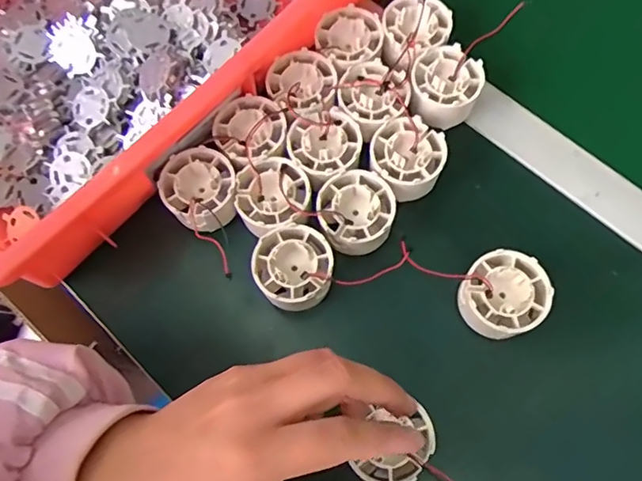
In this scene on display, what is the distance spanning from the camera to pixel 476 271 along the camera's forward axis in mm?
333

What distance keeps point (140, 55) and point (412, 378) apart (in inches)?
12.59

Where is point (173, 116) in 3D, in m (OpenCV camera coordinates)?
(-0.093, -0.078, 0.331)

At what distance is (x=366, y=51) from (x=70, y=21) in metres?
0.23

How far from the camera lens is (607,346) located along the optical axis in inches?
14.41

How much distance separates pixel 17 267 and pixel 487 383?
1.030 feet

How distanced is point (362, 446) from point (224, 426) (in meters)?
0.06

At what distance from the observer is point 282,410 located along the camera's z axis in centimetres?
21.4

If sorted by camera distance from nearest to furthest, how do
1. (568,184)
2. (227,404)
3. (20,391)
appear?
(227,404) < (20,391) < (568,184)

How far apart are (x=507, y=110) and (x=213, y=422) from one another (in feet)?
1.08

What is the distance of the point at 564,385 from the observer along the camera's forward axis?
36.5cm

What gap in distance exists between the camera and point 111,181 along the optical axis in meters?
0.32

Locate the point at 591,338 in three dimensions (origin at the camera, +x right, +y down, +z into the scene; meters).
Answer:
(0.191, 0.069, 0.368)

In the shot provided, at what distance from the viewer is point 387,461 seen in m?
0.30

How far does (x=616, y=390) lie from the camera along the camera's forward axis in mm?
360

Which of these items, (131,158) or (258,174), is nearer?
(131,158)

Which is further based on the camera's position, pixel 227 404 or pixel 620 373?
pixel 620 373

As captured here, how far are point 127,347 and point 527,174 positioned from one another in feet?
1.06

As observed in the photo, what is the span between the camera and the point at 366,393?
226mm

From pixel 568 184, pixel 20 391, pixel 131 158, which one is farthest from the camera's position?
pixel 568 184

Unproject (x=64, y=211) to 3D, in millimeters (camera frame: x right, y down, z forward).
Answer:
(-153, -17, 311)

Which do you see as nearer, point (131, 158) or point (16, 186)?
point (131, 158)

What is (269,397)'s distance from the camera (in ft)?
0.71
